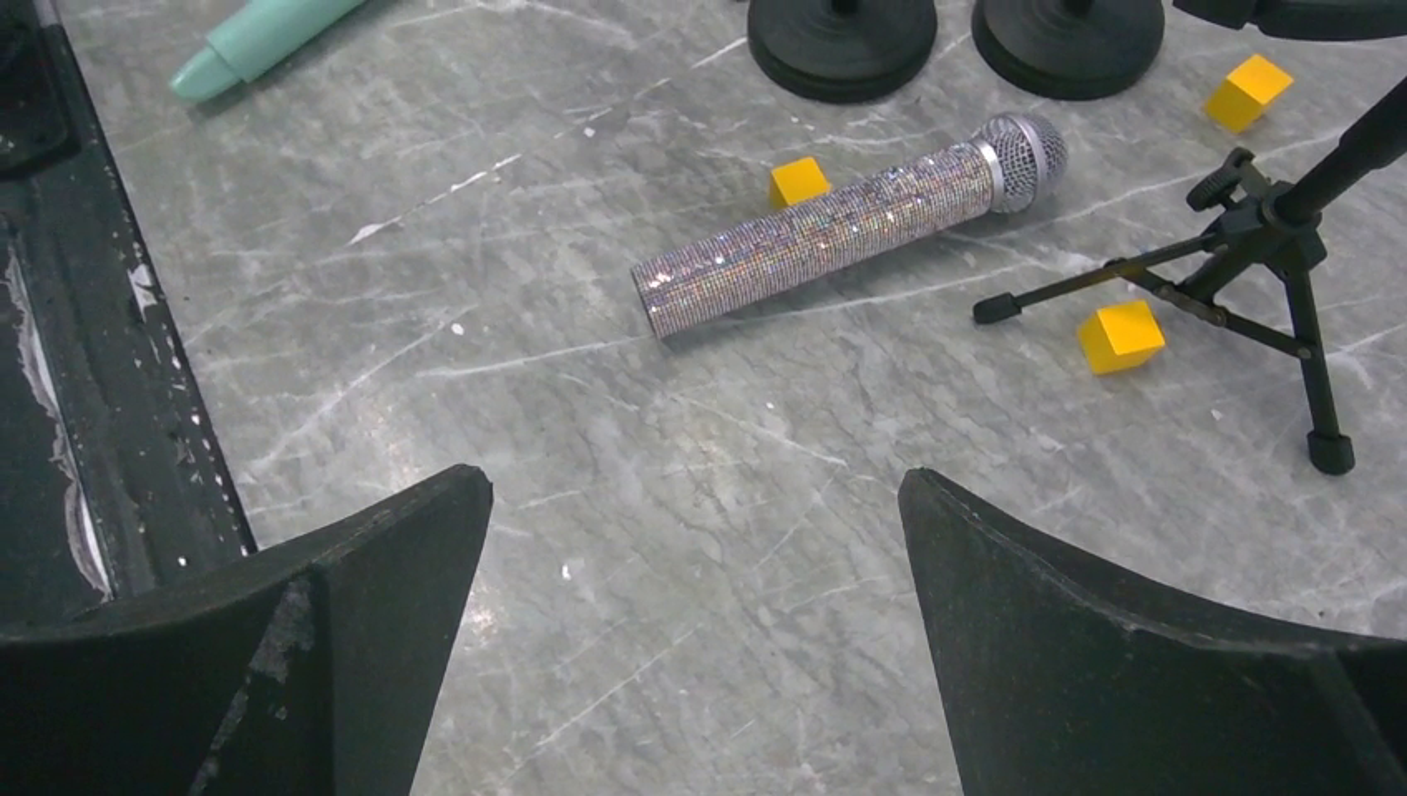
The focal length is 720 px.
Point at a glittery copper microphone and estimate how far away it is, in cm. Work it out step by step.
Location: (994, 173)
Edge pixels: (647, 312), (1063, 141)
Apparent size = √((1063 - 647)² + (312 - 141)²) = 450 px
Real size ≈ 22.3 cm
Depth = focal length · real size / apparent size = 720 · 22.3 / 450 = 35.7 cm
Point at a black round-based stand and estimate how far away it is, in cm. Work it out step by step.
Location: (842, 50)
Edge pixels: (752, 52), (929, 52)
Apparent size = 929 - 752 = 177 px
Real size ≈ 10.5 cm
Depth = focal length · real size / apparent size = 720 · 10.5 / 177 = 42.7 cm
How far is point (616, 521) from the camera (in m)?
0.345
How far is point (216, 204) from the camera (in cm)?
42.2
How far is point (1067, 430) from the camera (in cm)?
35.1
